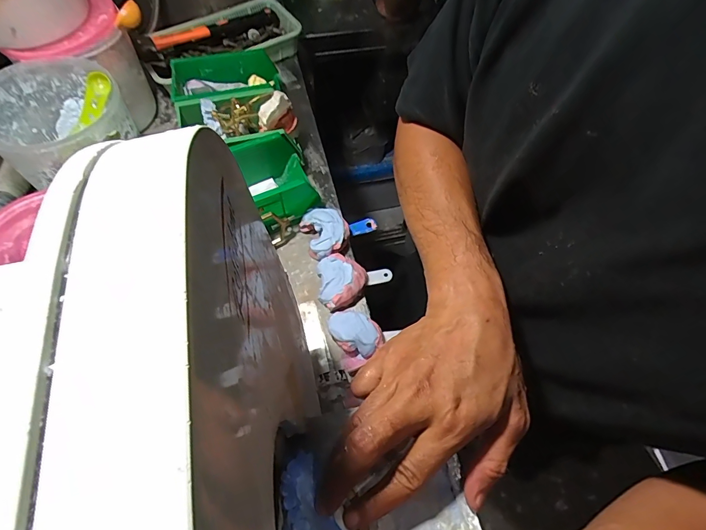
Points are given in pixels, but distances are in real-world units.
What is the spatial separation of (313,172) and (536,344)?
42.9cm

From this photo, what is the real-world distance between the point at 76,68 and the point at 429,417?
0.593 m

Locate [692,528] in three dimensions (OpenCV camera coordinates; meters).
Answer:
(0.214, 0.166, 0.244)

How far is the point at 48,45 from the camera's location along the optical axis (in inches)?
18.87

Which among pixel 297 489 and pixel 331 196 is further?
pixel 331 196

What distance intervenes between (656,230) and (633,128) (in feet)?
0.167

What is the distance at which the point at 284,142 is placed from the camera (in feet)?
1.821

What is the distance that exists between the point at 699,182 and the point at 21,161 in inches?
23.46

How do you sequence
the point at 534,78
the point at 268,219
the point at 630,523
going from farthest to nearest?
1. the point at 268,219
2. the point at 630,523
3. the point at 534,78

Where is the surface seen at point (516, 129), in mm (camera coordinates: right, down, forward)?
(108, -90, 257)

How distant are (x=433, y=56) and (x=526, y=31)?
128 millimetres

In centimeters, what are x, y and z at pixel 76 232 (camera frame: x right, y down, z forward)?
(-8.9, -1.0, 12.5)

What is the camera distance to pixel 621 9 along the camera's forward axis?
17.9 cm

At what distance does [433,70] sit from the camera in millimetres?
342

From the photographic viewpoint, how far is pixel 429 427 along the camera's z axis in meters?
0.241

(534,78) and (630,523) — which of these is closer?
(534,78)

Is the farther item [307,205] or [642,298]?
[307,205]

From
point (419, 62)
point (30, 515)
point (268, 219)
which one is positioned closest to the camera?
point (30, 515)

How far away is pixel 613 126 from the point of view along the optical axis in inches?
7.72

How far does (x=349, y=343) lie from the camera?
1.513ft

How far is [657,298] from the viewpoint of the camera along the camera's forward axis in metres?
0.199

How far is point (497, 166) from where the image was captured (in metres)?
0.289

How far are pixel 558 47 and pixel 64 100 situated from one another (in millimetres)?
607
